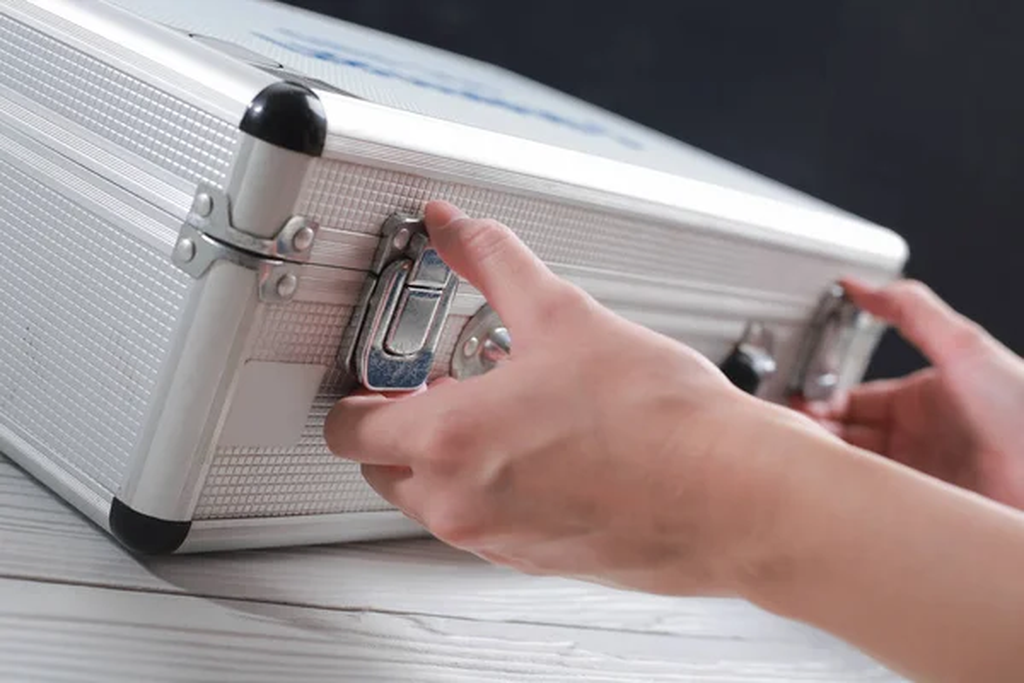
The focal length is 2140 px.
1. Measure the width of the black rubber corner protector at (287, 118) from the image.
2.3 cm.
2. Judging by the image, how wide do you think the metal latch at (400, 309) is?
2.7 cm.
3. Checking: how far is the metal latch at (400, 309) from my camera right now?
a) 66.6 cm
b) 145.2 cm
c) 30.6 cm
a) 66.6 cm
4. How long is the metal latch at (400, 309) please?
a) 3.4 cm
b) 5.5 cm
b) 5.5 cm
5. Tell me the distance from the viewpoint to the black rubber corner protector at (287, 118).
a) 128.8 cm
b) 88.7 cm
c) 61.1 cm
c) 61.1 cm
